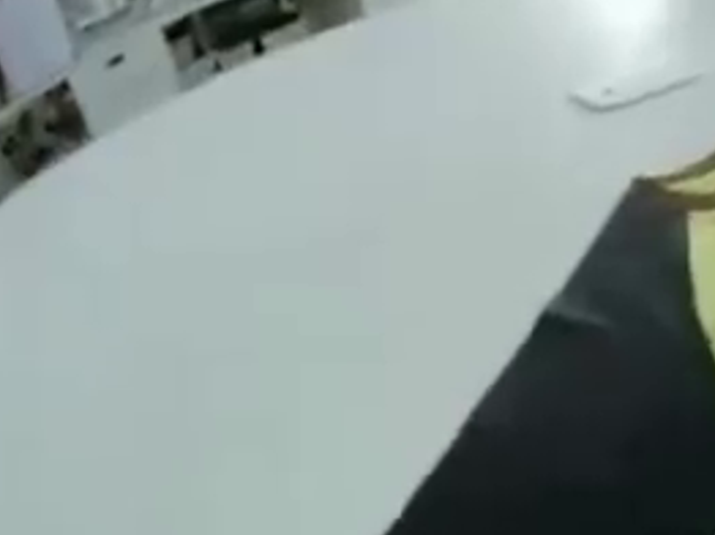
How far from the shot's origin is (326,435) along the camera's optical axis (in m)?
0.30

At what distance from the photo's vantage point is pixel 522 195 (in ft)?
1.36

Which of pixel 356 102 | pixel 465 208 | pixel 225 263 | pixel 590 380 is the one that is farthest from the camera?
pixel 356 102

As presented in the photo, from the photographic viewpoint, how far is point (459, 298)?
34.7 cm

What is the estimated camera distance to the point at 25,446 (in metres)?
0.37

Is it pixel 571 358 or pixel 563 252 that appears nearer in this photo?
pixel 571 358

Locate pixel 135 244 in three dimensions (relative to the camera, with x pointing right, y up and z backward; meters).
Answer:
(-0.223, 0.027, -0.545)

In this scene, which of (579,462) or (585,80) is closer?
(579,462)

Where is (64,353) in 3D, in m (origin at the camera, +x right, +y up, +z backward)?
(-0.254, -0.063, -0.444)

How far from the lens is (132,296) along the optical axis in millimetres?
473

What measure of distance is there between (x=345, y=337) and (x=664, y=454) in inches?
7.78

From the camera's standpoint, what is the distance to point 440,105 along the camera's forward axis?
57.9cm

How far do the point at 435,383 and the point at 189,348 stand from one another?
184 millimetres

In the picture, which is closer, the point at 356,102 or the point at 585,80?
the point at 585,80

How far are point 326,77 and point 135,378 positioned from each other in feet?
1.63

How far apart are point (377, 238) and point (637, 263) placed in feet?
0.60

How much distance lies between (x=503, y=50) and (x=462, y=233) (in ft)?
1.26

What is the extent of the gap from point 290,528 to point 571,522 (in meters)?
0.13

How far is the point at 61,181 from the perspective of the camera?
2.635 ft

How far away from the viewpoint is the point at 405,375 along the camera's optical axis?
314mm

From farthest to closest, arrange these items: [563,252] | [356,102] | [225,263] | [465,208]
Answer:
[356,102] → [225,263] → [465,208] → [563,252]

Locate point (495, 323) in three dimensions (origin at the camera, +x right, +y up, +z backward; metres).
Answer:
(0.078, -0.032, -0.323)

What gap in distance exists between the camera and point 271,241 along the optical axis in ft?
1.52
